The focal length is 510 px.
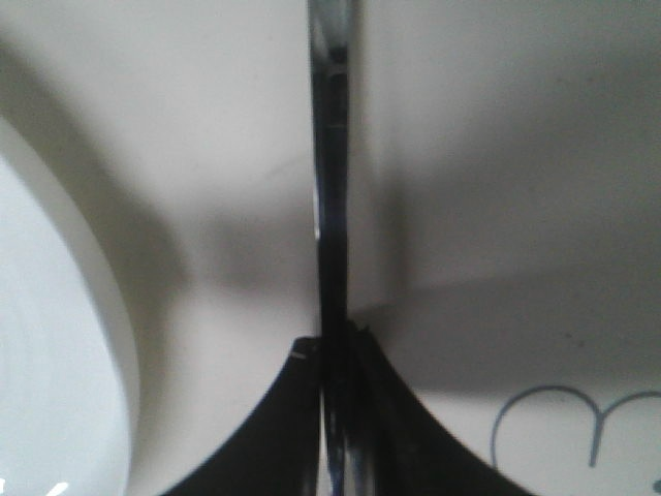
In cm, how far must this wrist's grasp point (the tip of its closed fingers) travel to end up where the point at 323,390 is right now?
1.4

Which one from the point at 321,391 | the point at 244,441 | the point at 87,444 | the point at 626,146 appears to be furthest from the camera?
the point at 87,444

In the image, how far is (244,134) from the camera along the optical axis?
0.385 ft

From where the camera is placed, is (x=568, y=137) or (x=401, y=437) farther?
(x=568, y=137)

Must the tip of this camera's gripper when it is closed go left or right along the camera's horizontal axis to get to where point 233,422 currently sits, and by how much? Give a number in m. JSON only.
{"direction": "left", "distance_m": 0.030}

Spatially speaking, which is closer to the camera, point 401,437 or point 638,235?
point 401,437

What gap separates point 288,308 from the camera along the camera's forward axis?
131mm

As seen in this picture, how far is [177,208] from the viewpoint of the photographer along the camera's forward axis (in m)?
0.126

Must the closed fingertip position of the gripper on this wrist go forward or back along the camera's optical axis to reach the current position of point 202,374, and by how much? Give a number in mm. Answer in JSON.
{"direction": "forward", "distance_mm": 26}

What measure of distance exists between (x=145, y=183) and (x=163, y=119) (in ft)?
0.055

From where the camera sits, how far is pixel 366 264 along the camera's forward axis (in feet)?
0.402

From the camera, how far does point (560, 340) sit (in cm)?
12.0

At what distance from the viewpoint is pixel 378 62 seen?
0.107 metres

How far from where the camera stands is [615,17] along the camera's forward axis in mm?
96

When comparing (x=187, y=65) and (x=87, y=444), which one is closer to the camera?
(x=187, y=65)

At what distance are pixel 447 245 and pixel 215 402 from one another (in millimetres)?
80

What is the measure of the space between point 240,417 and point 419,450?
8.7cm

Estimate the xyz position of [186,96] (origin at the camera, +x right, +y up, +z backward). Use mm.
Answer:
(-32, 32, -116)

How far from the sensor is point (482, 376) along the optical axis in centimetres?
12.7

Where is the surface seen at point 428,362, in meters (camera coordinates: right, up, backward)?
(0.025, -0.032, -0.129)

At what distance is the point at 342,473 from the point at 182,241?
76 millimetres

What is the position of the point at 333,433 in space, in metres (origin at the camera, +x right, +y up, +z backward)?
(0.002, -0.052, -0.135)

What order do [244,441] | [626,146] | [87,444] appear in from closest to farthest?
1. [244,441]
2. [626,146]
3. [87,444]

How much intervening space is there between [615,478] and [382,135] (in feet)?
0.346

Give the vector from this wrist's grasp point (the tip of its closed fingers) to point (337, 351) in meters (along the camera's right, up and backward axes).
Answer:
(-0.001, 0.003, -0.009)

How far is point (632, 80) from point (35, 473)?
0.197 metres

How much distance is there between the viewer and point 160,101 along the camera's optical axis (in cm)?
11.8
